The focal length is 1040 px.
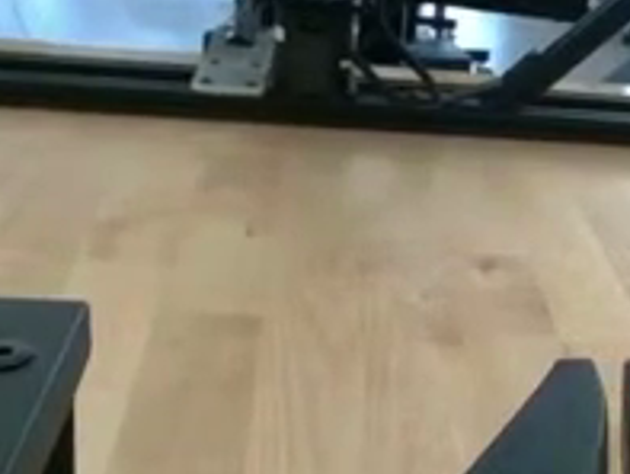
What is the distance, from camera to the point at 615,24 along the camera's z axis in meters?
0.727

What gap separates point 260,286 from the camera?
0.526 metres

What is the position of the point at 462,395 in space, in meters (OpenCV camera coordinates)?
(0.064, 0.067, 0.440)

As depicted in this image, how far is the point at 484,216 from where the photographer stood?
62.0 cm

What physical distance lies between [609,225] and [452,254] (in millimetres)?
115

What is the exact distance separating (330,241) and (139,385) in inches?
6.67

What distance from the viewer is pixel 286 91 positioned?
770 mm

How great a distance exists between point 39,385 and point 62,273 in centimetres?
35.6

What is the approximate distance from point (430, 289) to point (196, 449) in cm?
17.3

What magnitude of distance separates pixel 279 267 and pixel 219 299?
0.155ft

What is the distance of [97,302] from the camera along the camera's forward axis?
50.7 centimetres

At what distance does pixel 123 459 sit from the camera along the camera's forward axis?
15.63 inches

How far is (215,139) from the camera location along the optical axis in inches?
28.39

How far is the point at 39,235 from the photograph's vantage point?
0.572 meters

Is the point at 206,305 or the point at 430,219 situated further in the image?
the point at 430,219

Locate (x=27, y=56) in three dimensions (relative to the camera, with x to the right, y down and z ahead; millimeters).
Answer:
(-210, -136, 827)

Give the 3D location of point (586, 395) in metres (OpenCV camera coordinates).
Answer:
(0.025, 0.014, 0.092)

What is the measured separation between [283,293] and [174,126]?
251 millimetres

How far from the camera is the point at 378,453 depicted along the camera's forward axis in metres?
0.402
